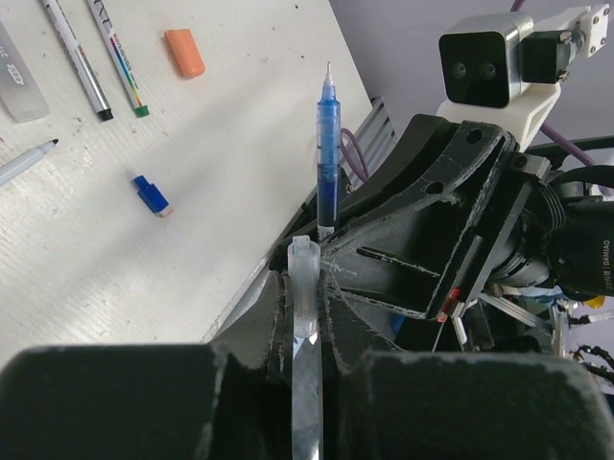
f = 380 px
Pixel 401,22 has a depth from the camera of 57.6 cm.
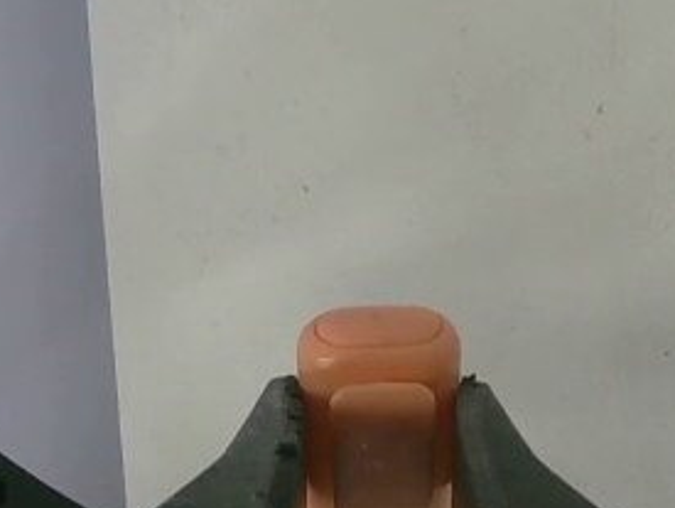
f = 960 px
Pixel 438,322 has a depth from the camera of 13.7 cm.
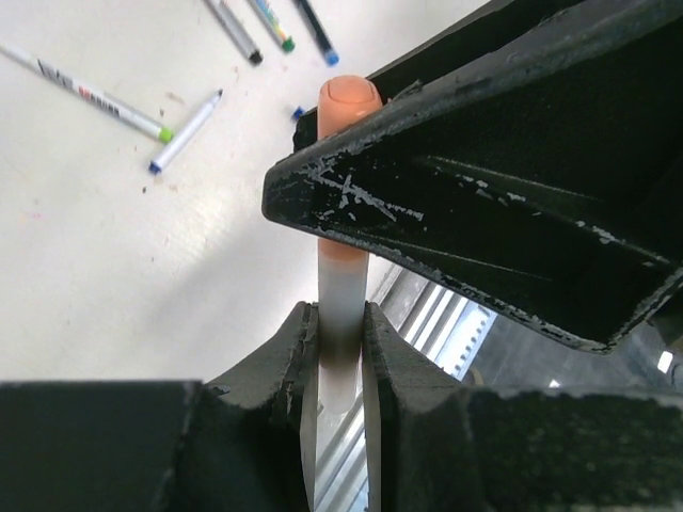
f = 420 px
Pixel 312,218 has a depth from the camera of 9.5 cm.
